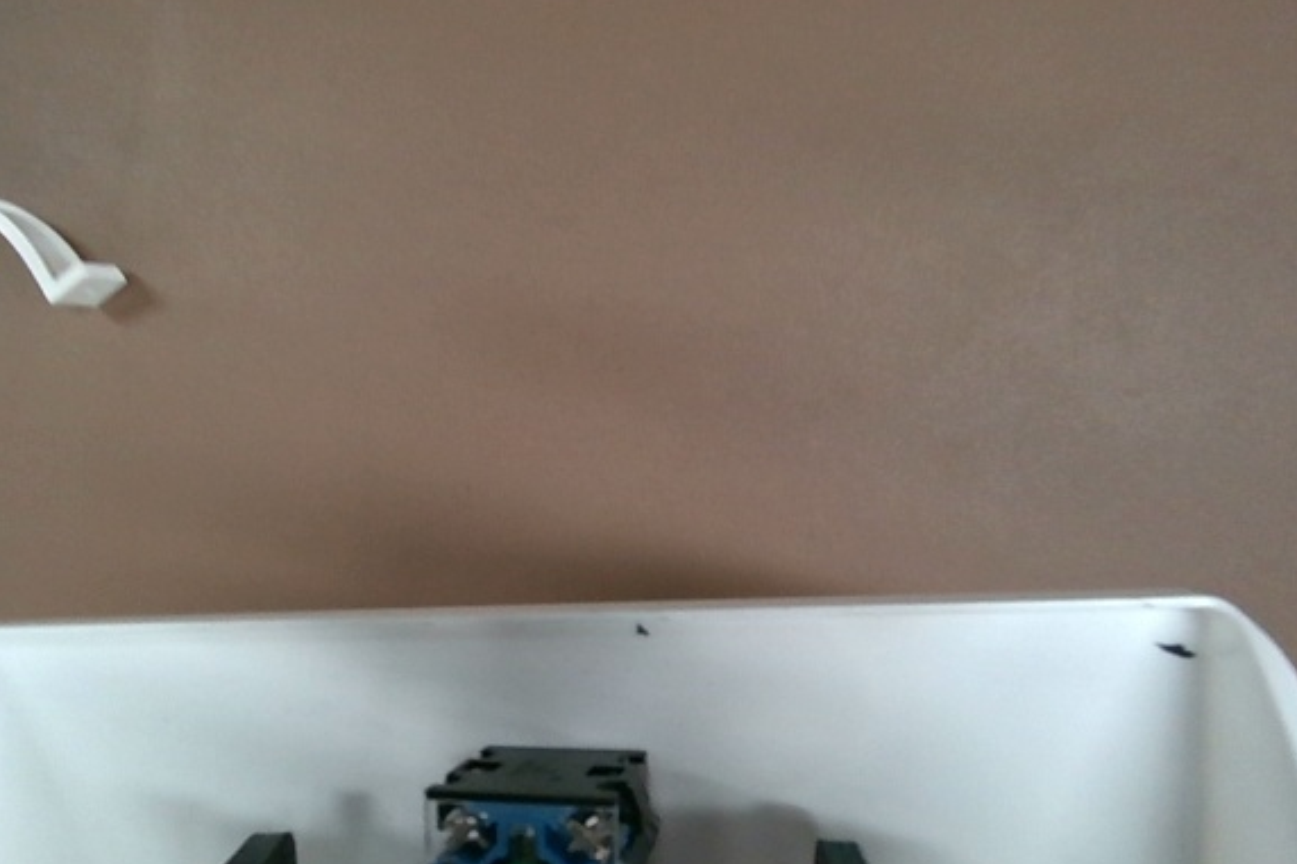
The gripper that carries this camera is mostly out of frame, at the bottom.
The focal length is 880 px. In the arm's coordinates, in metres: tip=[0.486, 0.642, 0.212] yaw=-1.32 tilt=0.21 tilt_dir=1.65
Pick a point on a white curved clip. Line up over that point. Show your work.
White curved clip: at (73, 282)
Where the gripper would land: (562, 855)
Gap right in the picture ~ -0.270 m
Gap up in the picture ~ 0.157 m
Picture right, in the arm's axes = (cos(yaw), sin(yaw)) = (cos(-1.32), sin(-1.32)) = (0.248, -0.969)
Picture up, in the arm's axes = (-sin(yaw), cos(yaw)) = (0.969, 0.248)
Move = gap right * picture right + gap up * picture up = -0.270 * (0.248, -0.969) + 0.157 * (0.969, 0.248) = (0.085, 0.301) m
Goal = tip + move = (0.486, 0.642) + (0.085, 0.301) = (0.571, 0.943) m
Distance to move = sqrt(0.085**2 + 0.301**2) = 0.313 m
Lined up before the move (within 0.02 m)? 0.313 >= 0.02, so no
